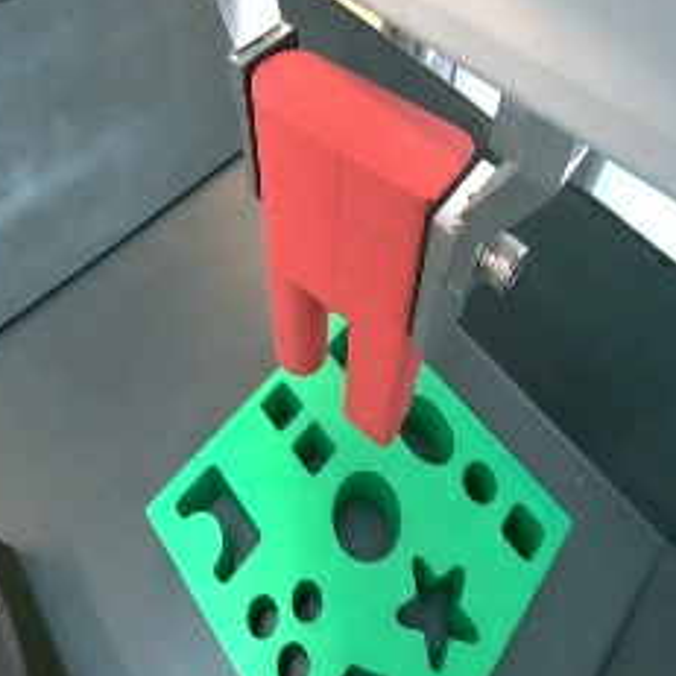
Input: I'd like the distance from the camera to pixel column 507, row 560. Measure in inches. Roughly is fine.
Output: 13 in
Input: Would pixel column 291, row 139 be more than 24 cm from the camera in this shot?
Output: no
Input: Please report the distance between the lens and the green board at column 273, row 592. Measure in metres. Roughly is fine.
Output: 0.32 m
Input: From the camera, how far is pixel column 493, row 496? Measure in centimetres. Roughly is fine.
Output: 37 cm
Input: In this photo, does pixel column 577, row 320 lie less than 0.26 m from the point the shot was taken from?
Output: no
